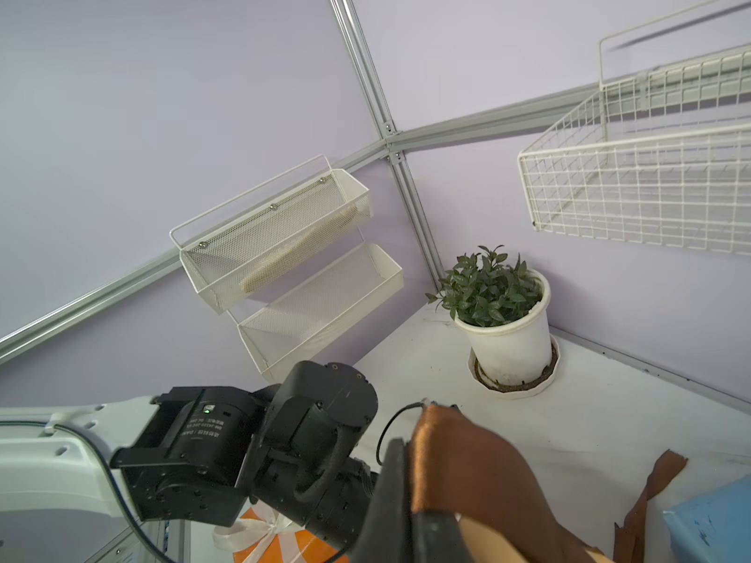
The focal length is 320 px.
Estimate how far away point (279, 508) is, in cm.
24.0
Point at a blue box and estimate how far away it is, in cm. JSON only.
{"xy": [745, 521], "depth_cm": 27.3}
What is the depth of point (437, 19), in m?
0.50
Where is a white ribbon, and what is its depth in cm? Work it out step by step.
Position in the image: (250, 530)
Endpoints: (212, 532), (295, 532)
Size in the image = 295 − 212 = 83 px
Real size ≈ 10.6 cm
Distance from the camera = focal length × real size / size in the image = 320 × 10.6 / 83 = 40.9 cm
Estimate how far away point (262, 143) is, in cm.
61.8
